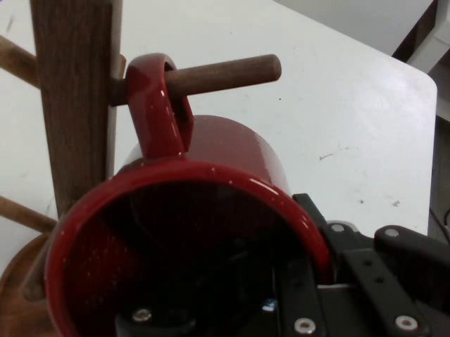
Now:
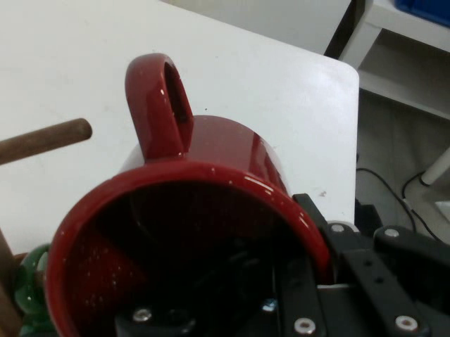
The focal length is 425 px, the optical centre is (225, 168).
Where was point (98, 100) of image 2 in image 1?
hidden
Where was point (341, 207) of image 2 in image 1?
[414, 219]
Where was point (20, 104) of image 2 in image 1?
hidden
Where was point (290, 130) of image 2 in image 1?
[365, 132]
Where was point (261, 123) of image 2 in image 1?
[336, 120]
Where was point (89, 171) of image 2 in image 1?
hidden
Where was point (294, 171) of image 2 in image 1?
[367, 174]
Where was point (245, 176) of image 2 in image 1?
moved
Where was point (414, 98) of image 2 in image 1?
out of view
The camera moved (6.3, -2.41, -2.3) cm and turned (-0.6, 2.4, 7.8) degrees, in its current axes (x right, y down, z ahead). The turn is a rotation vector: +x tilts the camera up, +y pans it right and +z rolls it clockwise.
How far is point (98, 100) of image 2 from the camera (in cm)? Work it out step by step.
Match in image 1: hidden, so can't triangulate
Depth ≈ 55.0 cm
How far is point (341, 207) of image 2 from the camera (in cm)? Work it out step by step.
Match in image 1: (414, 219)
Lens distortion: small
Corrected for the turn = (414, 219) rotated by (0.6, -2.4, -7.8) degrees = (398, 189)
Disparity in x = 398 - 341 = 57 px
Pixels from centre = 398 - 225 = 173 px
Depth = (focal length · move right - pixels from centre · move ahead) / disparity = (425 · 6.3 - 173 · (-2.3)) / 57 = (2677.5 - (-397.9)) / 57 = 3075.4 / 57 = 54.0 cm
